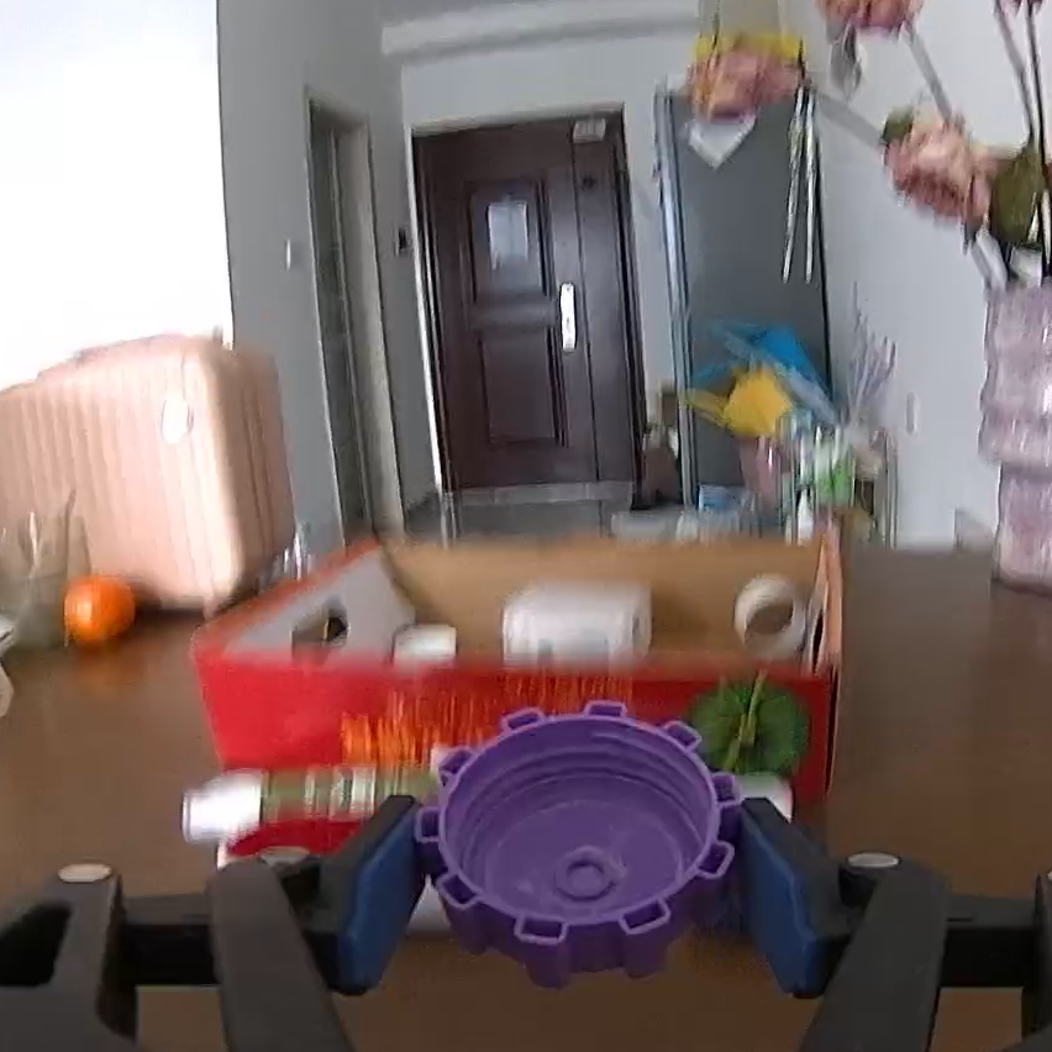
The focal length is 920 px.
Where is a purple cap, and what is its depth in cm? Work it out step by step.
Location: (573, 842)
Endpoints: (424, 862), (737, 823)
Size in the image = √((737 - 424)² + (862 - 823)²) = 315 px
True size ≈ 4.5 cm
Distance from the camera = focal length · true size / size in the image = 920 · 4.5 / 315 = 13.1 cm
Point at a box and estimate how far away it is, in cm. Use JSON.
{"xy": [299, 676], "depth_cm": 44.2}
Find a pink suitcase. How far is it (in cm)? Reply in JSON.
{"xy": [161, 436], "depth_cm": 72.8}
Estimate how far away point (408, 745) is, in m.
0.441
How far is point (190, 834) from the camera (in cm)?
40.1
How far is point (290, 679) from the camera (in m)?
0.444
